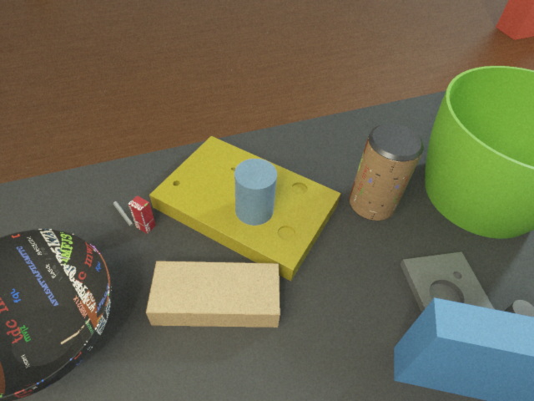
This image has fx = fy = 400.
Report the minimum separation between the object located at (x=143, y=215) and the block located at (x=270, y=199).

about 22 mm

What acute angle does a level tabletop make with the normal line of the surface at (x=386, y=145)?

about 90 deg

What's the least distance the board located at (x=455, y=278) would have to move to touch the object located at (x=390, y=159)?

about 67 mm

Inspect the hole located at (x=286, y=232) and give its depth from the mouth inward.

about 4 mm

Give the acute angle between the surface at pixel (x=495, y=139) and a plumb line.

about 15 deg

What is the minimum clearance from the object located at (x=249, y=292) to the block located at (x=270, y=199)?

about 5 mm

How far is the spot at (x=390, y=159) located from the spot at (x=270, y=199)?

about 147 mm

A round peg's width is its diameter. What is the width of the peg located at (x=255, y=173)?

about 50 mm

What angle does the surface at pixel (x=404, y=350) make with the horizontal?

about 90 deg

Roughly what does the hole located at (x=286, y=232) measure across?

about 22 mm

